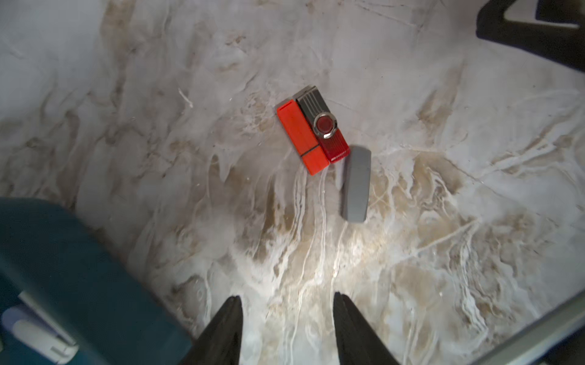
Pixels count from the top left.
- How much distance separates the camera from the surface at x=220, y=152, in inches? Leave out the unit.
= 6.5
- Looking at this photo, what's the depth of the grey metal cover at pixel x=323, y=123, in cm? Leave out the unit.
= 15.5
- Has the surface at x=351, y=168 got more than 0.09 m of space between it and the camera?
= Yes
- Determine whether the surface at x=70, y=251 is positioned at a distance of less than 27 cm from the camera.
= Yes
